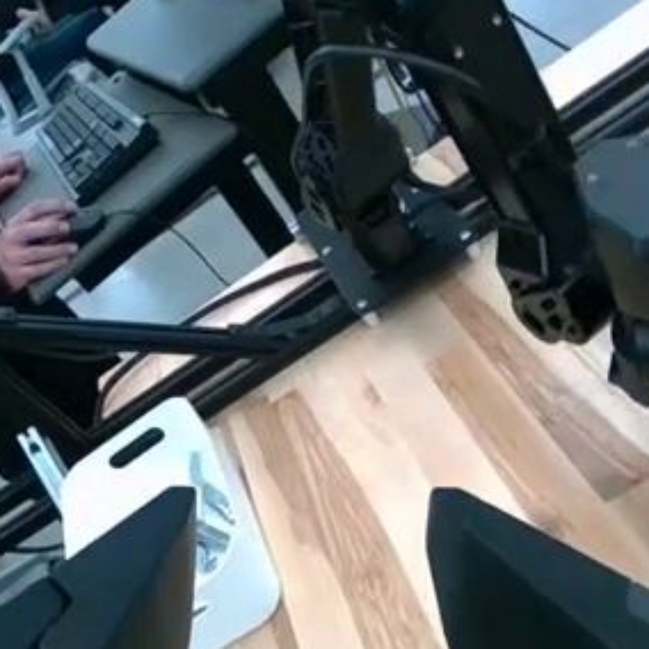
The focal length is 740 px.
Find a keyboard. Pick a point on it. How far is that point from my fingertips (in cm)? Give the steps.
Where the fingertips would meet: pixel (315, 517), depth ~ 10.9 cm
Keyboard: pixel (97, 138), depth ~ 114.4 cm
Forward = object depth - fingertip depth = 114.4 - 10.9 = 103.5 cm
Right of the fingertips ~ -23.7 cm
Down from the fingertips ~ -40.9 cm
Total distance = sqrt(forward**2 + right**2 + down**2) = sqrt(103.5**2 + (-23.7)**2 + (-40.9)**2) = 113.8 cm
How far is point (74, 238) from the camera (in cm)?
98.7
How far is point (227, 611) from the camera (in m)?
0.521
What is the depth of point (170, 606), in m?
0.087
